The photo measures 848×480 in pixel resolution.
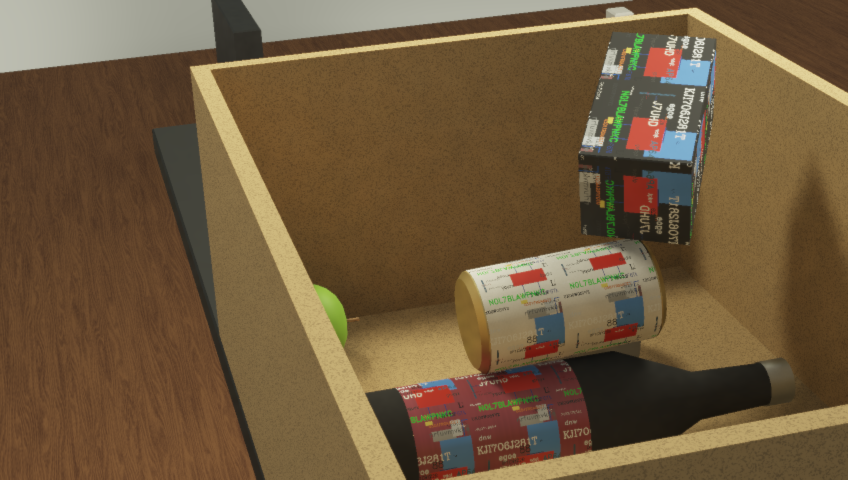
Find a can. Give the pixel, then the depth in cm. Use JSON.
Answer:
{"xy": [560, 304], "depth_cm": 91.0}

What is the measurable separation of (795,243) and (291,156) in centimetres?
37.4

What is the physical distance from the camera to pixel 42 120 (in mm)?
4635

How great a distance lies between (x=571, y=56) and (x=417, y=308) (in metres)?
0.23

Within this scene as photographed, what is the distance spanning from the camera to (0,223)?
12.702 ft

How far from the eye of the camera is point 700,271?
3.950ft

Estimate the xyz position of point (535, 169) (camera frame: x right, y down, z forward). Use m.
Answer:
(0.088, -0.056, 1.173)

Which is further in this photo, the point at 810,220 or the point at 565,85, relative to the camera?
the point at 565,85

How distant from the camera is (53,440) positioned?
2.85m

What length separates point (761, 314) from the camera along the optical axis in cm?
110.5

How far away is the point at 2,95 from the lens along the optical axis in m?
4.89

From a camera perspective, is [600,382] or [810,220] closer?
[600,382]

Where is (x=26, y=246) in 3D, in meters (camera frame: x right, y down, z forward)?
(-0.999, 0.016, 3.724)

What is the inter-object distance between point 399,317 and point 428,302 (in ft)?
0.10

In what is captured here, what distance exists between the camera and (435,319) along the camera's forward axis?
1.17 meters

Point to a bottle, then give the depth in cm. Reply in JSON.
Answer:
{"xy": [561, 410], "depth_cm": 91.1}

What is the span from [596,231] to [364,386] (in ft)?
0.76

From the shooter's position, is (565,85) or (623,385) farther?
(565,85)

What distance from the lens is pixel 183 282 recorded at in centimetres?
348.7
